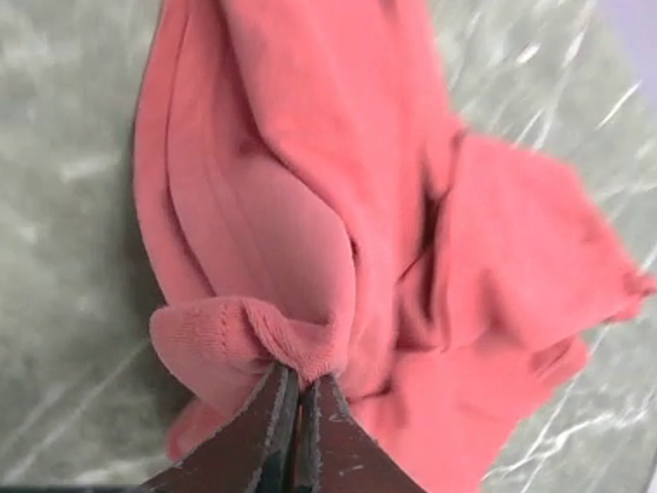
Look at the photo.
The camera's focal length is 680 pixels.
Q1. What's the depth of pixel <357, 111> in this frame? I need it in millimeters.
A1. ~333 mm

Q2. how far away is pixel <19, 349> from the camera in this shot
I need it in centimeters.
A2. ~26.3 cm

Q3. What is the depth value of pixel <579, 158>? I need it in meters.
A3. ~0.506 m

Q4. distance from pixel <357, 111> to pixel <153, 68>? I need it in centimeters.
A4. ~9.9 cm

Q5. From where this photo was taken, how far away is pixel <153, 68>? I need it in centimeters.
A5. ~28.8 cm

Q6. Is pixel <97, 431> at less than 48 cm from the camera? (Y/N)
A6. Y

